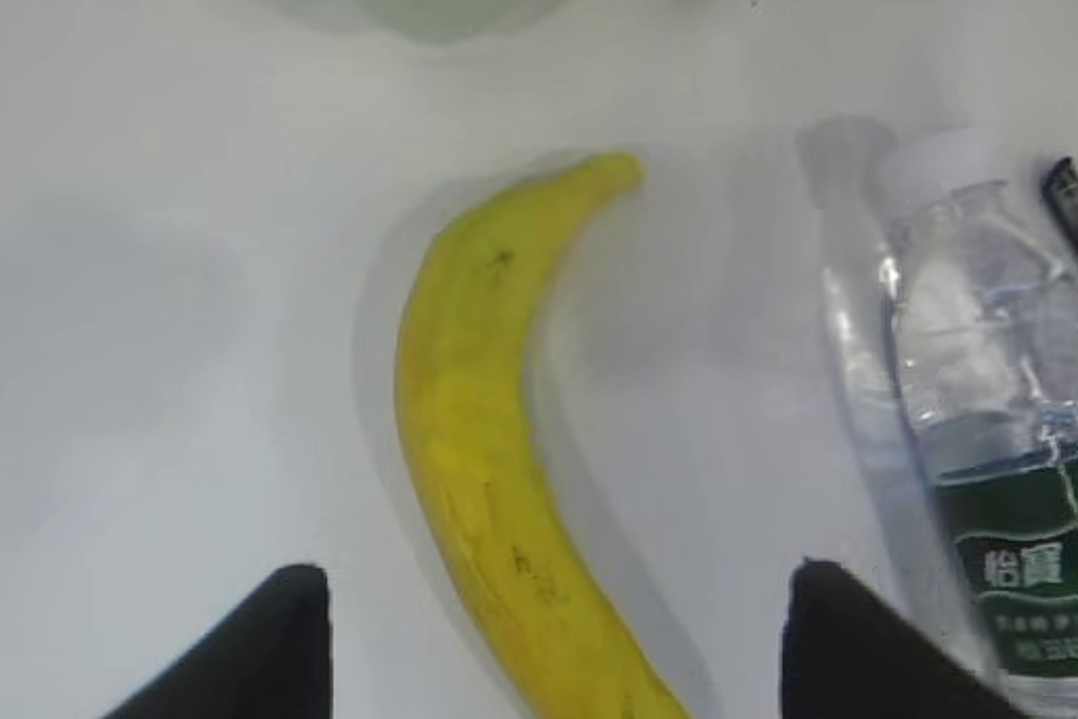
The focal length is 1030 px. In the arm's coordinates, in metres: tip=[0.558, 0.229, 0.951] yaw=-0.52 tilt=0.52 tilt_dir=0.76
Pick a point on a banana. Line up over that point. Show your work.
Banana: at (521, 529)
Where the gripper would land: (458, 561)
Error right in the image ≈ 0.015 m
Error up in the image ≈ 0.008 m
Image right, in the arm's axes = (cos(yaw), sin(yaw)) = (cos(-0.52), sin(-0.52)) = (0.868, -0.497)
Image up, in the arm's axes = (-sin(yaw), cos(yaw)) = (0.497, 0.868)
Move = error right × image right + error up × image up = 0.015 × (0.868, -0.497) + 0.008 × (0.497, 0.868) = (0.017, -0.001) m
Goal = tip + move = (0.558, 0.229) + (0.017, -0.001) = (0.575, 0.228) m
Distance to move = √(0.017² + (-0.001)²) = 0.017 m
Lined up before the move (within 0.02 m)? 0.017 < 0.02, so yes
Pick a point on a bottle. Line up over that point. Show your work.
Bottle: at (1043, 506)
Where the gripper would land: (458, 561)
Error right in the image ≈ 0.148 m
Error up in the image ≈ 0.017 m
Image right, in the arm's axes = (cos(yaw), sin(yaw)) = (cos(-0.52), sin(-0.52)) = (0.868, -0.497)
Image up, in the arm's axes = (-sin(yaw), cos(yaw)) = (0.497, 0.868)
Move = error right × image right + error up × image up = 0.148 × (0.868, -0.497) + 0.017 × (0.497, 0.868) = (0.137, -0.059) m
Goal = tip + move = (0.558, 0.229) + (0.137, -0.059) = (0.695, 0.170) m
Distance to move = √(0.137² + (-0.059)²) = 0.149 m
Lined up before the move (within 0.02 m)? 0.149 ≥ 0.02, so no
